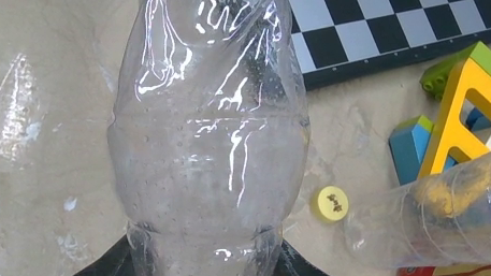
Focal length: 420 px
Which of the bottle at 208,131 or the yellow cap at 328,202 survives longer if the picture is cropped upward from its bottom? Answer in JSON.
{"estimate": "the bottle"}
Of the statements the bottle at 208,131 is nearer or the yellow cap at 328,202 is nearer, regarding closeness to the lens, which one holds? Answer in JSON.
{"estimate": "the bottle is nearer"}
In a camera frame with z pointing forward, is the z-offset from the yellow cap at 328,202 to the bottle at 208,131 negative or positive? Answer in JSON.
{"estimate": "negative"}
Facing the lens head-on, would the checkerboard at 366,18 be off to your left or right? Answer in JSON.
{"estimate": "left"}
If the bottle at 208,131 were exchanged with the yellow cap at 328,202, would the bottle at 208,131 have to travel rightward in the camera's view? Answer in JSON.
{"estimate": "yes"}
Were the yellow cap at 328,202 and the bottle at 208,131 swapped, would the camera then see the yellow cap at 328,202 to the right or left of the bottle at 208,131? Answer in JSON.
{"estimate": "left"}
